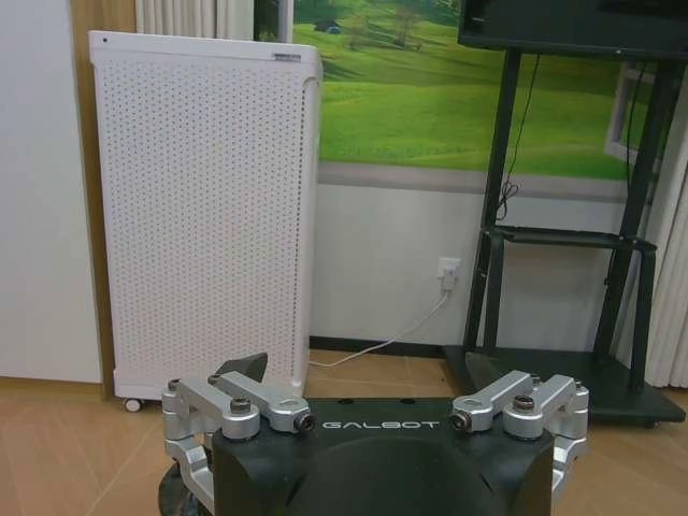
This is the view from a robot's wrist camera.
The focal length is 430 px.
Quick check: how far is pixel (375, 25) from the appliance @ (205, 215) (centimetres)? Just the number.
92

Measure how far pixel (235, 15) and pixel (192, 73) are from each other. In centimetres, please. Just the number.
45

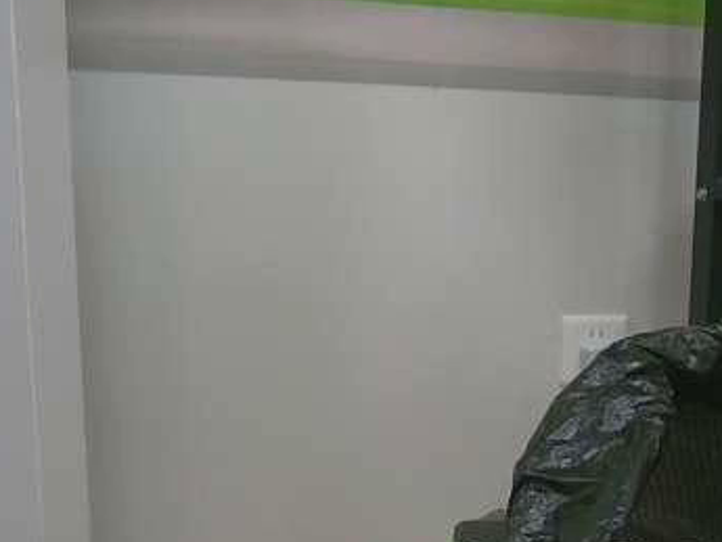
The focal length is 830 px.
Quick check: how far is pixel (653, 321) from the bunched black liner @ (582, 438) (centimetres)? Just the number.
80

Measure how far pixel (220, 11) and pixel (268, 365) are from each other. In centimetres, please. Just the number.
37

